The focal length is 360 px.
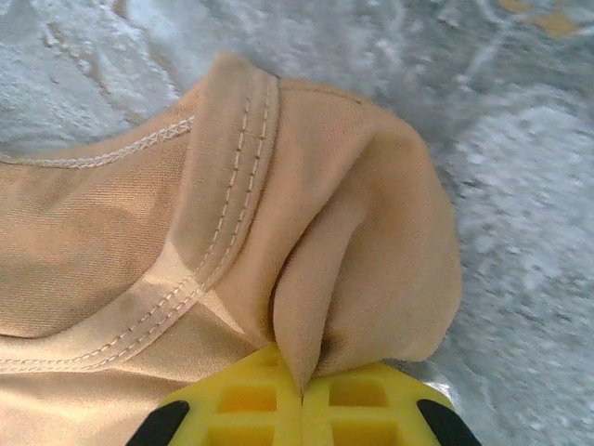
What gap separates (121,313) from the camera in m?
0.094

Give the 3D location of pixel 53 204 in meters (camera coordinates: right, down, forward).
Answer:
(-0.064, -0.005, 0.093)

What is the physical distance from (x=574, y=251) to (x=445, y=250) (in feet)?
0.090

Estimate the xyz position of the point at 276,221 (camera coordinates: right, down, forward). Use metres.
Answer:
(-0.005, 0.000, 0.076)

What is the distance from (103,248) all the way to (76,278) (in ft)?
0.037

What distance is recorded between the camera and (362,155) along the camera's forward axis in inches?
2.89

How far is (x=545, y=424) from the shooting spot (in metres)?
0.086

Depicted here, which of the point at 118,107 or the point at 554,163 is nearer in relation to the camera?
the point at 554,163

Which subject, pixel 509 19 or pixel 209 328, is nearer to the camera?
pixel 509 19

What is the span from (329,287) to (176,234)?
0.120 feet

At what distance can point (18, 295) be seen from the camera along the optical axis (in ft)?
0.306

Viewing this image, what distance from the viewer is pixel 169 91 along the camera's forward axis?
0.092m

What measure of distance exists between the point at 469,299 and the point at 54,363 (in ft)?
0.360

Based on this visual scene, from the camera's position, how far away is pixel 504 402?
87 millimetres

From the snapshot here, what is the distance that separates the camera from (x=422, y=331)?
0.252 ft

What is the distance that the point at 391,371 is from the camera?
2.79 inches

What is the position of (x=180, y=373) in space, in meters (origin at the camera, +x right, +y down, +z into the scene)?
(-0.031, 0.039, 0.094)

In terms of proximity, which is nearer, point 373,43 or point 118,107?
point 373,43

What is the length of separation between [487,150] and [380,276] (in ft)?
0.114

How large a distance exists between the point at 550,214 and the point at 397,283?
1.41 inches

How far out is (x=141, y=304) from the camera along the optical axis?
9.3 centimetres
